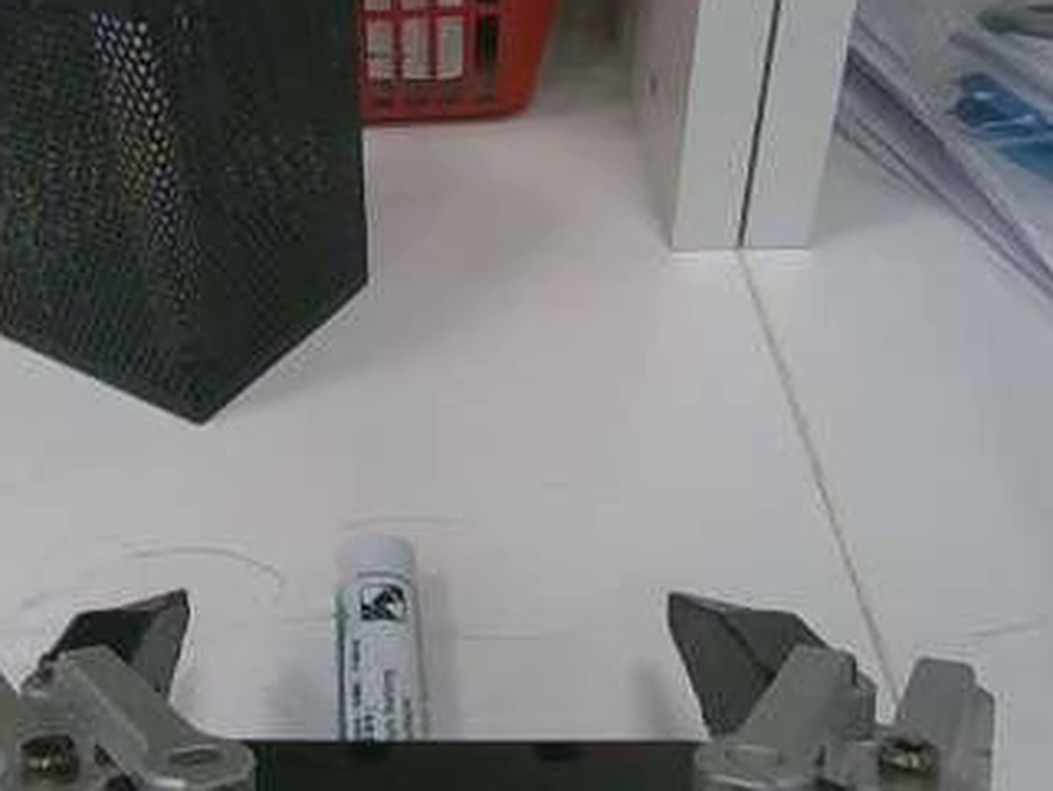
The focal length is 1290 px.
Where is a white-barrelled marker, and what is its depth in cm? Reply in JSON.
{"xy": [378, 638], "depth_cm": 22.8}
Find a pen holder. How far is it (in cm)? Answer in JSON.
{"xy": [145, 129], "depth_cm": 25.9}
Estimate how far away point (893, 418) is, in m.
0.294
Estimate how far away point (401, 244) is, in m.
0.360
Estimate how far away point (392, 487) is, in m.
0.282
